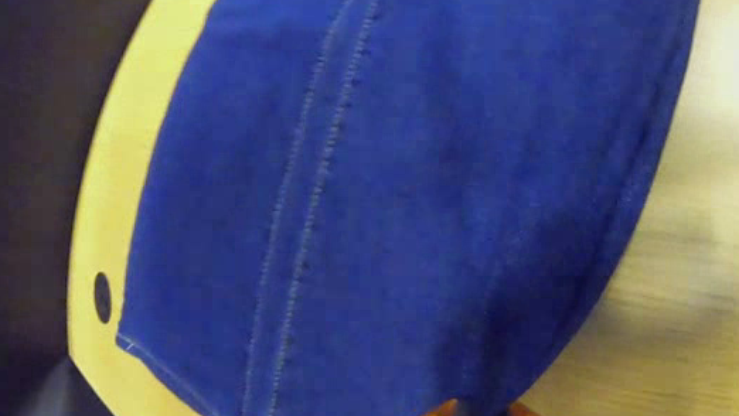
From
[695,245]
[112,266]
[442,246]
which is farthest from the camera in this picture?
[112,266]

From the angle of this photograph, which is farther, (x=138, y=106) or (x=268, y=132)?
(x=138, y=106)

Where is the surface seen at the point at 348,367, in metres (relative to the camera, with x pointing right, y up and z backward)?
(-0.012, -0.078, -0.188)

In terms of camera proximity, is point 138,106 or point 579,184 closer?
point 579,184

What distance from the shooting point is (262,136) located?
0.240 meters

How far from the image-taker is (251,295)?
0.751 feet

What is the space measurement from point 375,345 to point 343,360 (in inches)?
0.78

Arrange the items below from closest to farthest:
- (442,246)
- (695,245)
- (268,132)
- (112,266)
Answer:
1. (695,245)
2. (442,246)
3. (268,132)
4. (112,266)

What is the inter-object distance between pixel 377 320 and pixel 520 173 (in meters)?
0.089

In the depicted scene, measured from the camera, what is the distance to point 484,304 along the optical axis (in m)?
0.159

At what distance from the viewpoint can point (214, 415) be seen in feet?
0.799

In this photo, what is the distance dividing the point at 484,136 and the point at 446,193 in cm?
2.9

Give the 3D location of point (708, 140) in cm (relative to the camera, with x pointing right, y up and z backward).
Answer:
(11.4, 2.7, -12.1)

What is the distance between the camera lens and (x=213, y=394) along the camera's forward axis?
0.244 metres

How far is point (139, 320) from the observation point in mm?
305

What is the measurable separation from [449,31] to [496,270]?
0.382 ft

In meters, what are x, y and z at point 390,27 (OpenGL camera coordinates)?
(0.006, 0.097, -0.200)

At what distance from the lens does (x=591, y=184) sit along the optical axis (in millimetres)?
142

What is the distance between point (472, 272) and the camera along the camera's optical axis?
162mm

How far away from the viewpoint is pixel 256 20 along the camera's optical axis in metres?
0.269

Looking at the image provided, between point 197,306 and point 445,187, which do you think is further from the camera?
point 197,306

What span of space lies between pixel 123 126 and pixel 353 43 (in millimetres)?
283

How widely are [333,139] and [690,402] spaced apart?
194mm
